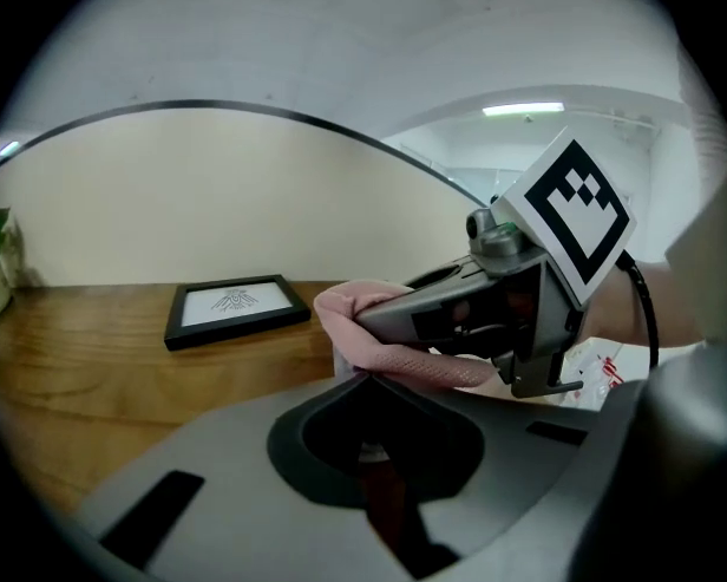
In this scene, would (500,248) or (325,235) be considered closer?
(500,248)

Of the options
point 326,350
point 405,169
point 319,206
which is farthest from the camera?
point 405,169

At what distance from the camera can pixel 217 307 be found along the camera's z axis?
17.6 centimetres

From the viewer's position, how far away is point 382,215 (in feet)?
1.080

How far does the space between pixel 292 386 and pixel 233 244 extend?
0.730 feet

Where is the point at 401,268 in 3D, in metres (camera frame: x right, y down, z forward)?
(0.091, -0.053, 0.412)

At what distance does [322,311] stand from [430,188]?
14.69 inches

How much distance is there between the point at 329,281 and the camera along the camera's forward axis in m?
0.333

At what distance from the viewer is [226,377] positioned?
0.388ft

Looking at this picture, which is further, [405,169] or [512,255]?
[405,169]

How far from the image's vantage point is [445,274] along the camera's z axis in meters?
0.144

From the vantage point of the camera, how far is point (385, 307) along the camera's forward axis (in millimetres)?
125

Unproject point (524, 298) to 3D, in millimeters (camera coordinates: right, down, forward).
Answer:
(89, 4, 79)

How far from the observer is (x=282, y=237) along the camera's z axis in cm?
26.2

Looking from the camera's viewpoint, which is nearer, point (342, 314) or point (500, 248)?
point (500, 248)

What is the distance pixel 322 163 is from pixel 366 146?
87 millimetres

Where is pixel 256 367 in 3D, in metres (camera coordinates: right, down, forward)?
(-0.093, 0.067, 0.137)

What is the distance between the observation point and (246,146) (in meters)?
0.180

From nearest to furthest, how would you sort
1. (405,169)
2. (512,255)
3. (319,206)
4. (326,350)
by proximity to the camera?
(512,255), (326,350), (319,206), (405,169)

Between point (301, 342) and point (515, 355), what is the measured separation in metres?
0.187

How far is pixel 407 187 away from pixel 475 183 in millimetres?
3754

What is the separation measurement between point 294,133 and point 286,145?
2.3 centimetres

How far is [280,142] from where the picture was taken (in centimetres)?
19.9
